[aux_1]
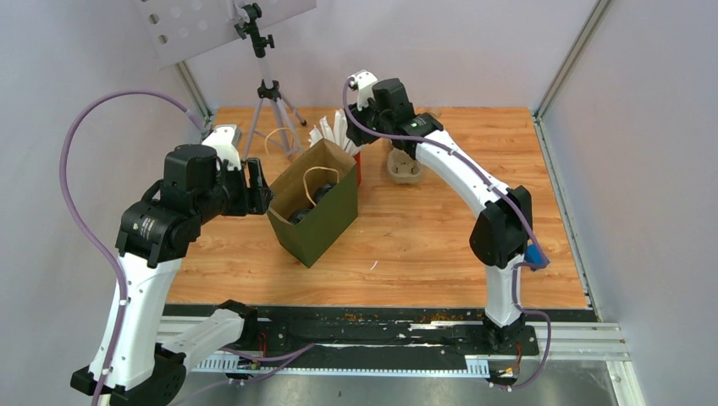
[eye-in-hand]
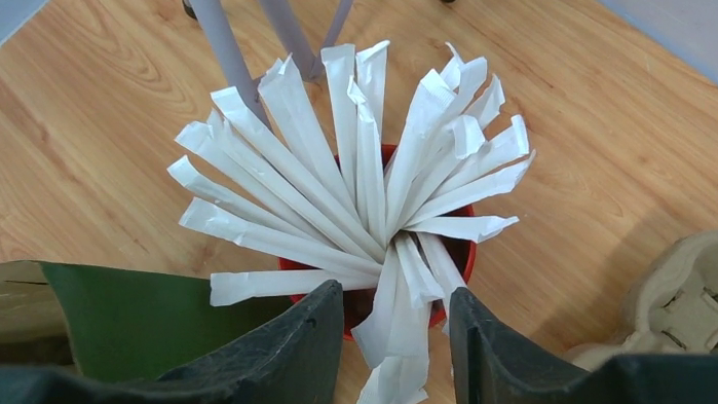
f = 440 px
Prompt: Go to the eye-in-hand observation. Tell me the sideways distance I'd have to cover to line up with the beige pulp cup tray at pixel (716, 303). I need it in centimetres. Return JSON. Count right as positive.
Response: {"right_cm": 23.0}

